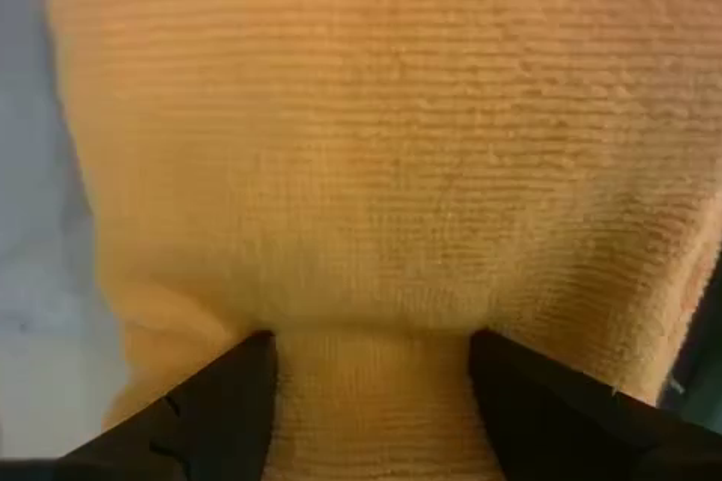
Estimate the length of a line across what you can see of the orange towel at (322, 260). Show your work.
Real size: about 13.3 cm
Opposite edges: (97, 260), (715, 260)
Apparent size = 715 - 97 = 618 px
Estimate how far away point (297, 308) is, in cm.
10.6
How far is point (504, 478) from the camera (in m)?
0.098
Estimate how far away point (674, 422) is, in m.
0.068
